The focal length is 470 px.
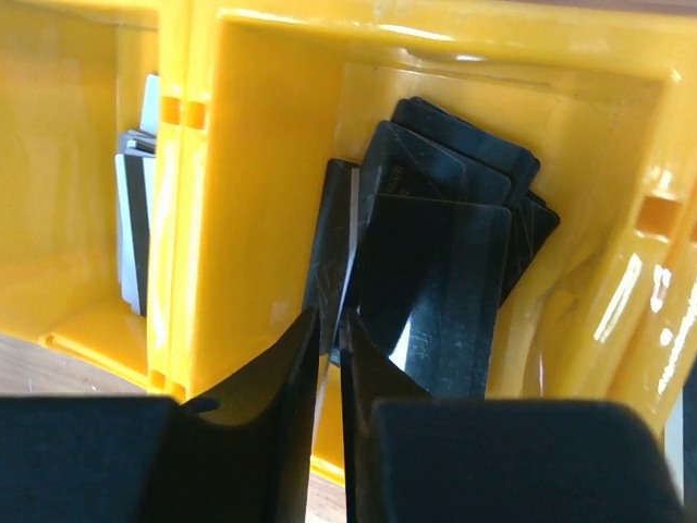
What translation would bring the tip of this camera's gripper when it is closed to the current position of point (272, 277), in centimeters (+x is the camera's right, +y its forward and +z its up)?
(-2.3, 2.8, 1.3)

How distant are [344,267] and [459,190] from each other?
56mm

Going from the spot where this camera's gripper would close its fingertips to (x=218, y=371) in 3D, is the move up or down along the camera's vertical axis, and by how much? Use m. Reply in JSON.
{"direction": "down", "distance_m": 0.019}

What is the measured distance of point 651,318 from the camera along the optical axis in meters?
0.093

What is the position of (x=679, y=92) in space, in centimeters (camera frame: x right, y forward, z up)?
(6.0, 8.4, 3.1)

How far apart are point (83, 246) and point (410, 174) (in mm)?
173

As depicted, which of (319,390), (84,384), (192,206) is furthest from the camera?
(84,384)

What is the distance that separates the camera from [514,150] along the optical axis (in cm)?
15.9

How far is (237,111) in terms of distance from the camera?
131 mm

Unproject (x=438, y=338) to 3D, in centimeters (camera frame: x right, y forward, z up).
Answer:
(3.5, 18.0, -3.0)

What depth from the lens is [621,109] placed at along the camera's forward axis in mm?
144

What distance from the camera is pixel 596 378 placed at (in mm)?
101

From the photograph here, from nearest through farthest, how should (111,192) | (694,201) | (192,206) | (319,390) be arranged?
(694,201) → (192,206) → (319,390) → (111,192)

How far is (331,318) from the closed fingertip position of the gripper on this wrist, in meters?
0.052

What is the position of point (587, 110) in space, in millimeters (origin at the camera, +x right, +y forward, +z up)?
(79, 153, 50)

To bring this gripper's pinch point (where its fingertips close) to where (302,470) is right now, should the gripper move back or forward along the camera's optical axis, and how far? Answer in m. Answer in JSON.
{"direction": "back", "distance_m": 0.034}

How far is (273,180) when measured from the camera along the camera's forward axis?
15.8 centimetres

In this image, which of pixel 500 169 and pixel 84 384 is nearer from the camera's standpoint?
pixel 500 169

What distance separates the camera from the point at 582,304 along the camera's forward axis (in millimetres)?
104

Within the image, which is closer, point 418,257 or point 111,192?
point 418,257

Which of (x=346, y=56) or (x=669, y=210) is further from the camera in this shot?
(x=346, y=56)

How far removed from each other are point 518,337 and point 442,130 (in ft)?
0.268

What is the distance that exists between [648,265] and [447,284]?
8.6cm

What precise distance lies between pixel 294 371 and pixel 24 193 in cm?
17.7

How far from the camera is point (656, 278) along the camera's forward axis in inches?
3.59

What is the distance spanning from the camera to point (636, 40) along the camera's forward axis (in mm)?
85

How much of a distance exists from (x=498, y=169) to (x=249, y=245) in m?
0.089
